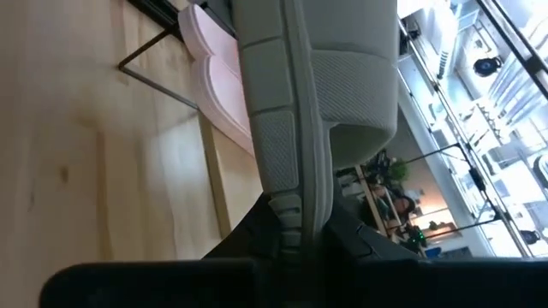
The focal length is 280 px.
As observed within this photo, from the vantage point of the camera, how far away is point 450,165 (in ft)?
13.263

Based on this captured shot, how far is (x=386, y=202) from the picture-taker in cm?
294.1

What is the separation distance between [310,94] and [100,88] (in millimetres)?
404

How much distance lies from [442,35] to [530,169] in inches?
88.57

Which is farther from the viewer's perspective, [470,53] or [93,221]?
[470,53]

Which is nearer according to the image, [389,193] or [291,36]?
[291,36]

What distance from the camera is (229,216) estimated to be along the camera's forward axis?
285 millimetres

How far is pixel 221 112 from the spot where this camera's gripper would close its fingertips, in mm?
215

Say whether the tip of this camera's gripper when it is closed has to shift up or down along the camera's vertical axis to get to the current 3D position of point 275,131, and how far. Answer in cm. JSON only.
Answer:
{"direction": "up", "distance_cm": 2.5}

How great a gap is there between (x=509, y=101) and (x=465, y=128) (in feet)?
2.560

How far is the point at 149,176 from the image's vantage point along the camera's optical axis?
1.329ft

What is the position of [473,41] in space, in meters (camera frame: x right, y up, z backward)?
(2.944, 1.612, -4.030)

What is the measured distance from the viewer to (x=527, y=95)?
10.468 feet

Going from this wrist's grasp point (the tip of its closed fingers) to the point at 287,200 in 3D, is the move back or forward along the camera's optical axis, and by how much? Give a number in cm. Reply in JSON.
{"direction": "back", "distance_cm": 2.6}

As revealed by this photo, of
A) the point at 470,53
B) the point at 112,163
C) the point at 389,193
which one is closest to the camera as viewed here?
the point at 112,163

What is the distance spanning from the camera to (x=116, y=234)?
1.070ft

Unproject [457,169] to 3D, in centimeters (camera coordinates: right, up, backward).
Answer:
(266.7, -24.6, -398.2)

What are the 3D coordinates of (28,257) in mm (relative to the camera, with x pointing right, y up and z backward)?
(-219, -95, -247)

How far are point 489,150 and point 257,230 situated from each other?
5086mm

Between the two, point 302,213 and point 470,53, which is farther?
point 470,53

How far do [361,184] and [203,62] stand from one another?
2.783m

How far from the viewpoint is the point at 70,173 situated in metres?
0.309

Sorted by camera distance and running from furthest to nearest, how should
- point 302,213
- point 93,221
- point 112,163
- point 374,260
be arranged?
point 112,163 > point 93,221 > point 302,213 > point 374,260

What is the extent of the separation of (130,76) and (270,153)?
17.78 inches

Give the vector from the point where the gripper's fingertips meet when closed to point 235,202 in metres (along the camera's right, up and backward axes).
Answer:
(-0.050, -0.037, -0.196)

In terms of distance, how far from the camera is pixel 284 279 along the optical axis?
3.30 inches

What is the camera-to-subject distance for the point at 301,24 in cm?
8.5
